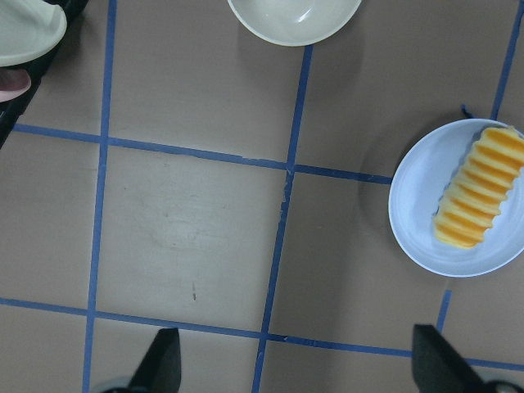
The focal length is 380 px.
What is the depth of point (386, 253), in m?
0.520
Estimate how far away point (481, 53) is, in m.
0.456
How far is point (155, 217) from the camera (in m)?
0.501
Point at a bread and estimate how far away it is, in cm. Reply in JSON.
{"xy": [479, 196], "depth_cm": 45.7}
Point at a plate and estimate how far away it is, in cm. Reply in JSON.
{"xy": [418, 205], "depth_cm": 49.8}
